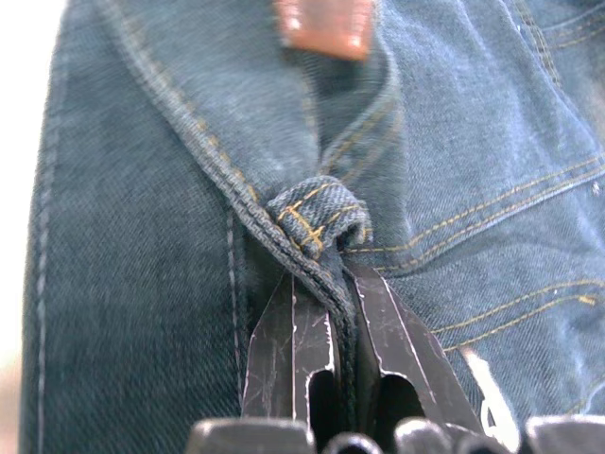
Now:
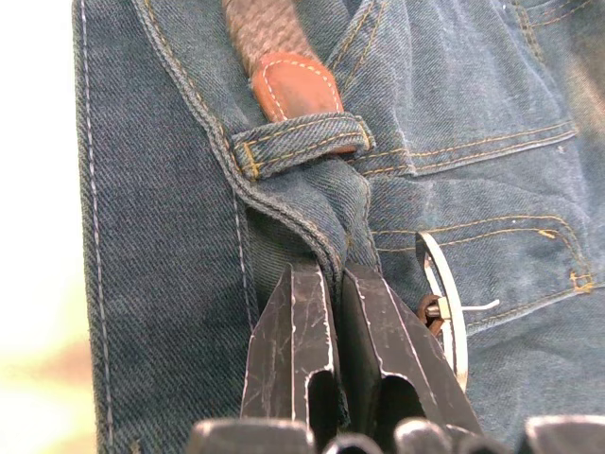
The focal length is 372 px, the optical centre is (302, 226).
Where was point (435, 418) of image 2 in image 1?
on the gripper
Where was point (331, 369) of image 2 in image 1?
on the gripper
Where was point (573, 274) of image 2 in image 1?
out of view
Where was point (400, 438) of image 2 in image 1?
on the gripper
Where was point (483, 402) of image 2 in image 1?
out of view
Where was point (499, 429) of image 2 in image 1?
out of view
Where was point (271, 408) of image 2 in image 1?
on the gripper
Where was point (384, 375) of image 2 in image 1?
on the gripper
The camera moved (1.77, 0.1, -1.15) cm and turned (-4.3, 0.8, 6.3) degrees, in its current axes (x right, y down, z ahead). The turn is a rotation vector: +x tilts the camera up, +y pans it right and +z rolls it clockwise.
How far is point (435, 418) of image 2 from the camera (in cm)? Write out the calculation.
Same point in image 1: it moves with the camera, so can't triangulate
Estimated depth ~ 5.1 cm
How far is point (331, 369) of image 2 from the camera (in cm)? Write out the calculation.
Same point in image 1: it moves with the camera, so can't triangulate
Estimated depth ~ 5.6 cm
